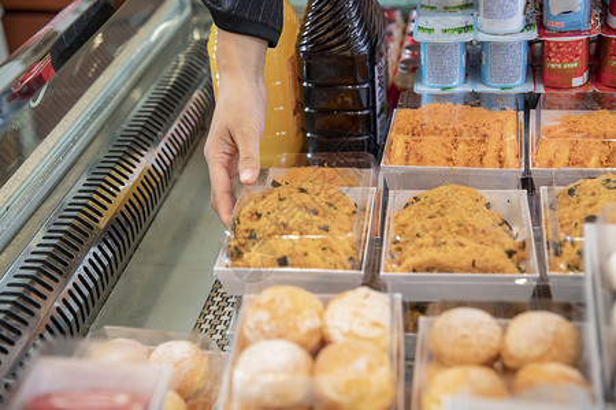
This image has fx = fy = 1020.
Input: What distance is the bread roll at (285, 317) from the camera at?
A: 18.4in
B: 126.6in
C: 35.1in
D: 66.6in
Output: C
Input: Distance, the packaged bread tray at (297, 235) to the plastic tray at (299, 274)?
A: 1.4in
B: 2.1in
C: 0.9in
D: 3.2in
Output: B
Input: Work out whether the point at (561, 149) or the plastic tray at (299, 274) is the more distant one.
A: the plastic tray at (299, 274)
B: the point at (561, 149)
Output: B
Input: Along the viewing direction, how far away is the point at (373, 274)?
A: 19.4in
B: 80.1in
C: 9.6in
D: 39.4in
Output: D
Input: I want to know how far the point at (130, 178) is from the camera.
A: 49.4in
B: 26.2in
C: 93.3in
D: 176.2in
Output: A
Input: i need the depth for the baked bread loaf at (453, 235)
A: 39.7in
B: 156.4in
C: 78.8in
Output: A
